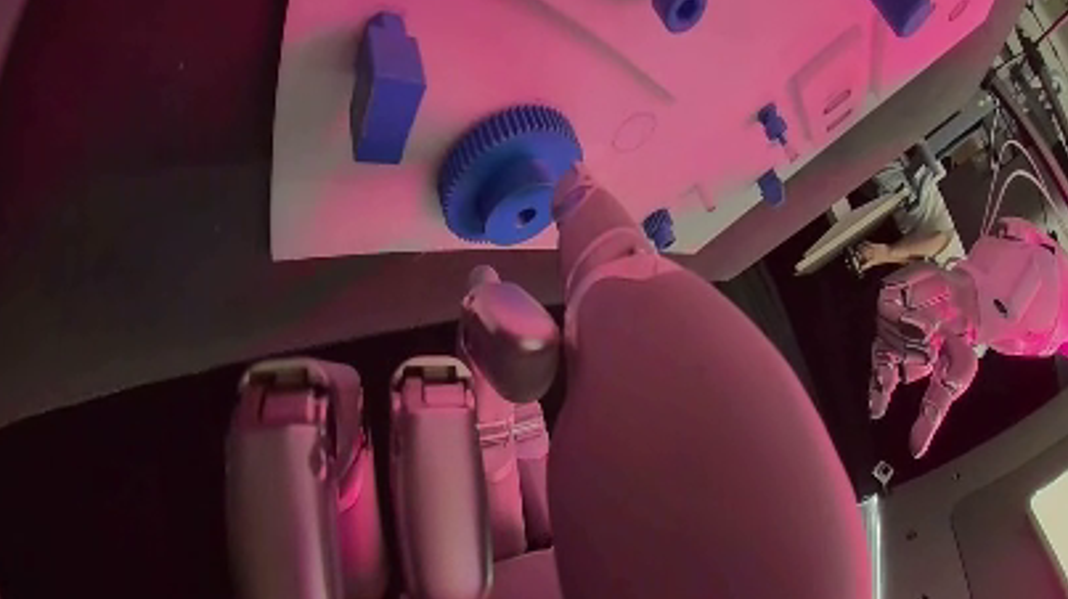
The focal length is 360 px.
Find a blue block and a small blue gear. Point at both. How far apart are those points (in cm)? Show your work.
Blue block: at (390, 86), depth ≈ 6.3 cm
Small blue gear: at (496, 186), depth ≈ 12.2 cm
Offset in the image plane ≈ 1.1 cm
Depth offset = 12.2 - 6.3 = 5.9 cm
Total distance = √(offset in the image plane² + depth offset²) = √(1.1² + 5.9²) = 6.0 cm
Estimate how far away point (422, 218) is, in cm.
14.5
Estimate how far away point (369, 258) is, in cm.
15.4
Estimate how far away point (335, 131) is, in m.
0.09
